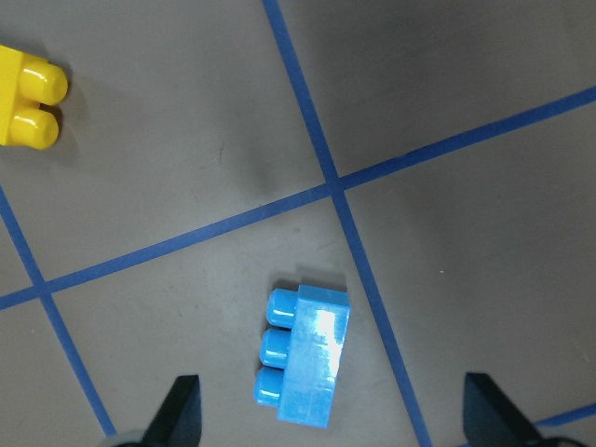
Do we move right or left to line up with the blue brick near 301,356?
left
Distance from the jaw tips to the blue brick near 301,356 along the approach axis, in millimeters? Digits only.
143
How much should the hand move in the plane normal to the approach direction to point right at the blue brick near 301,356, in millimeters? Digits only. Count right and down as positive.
-13, 52
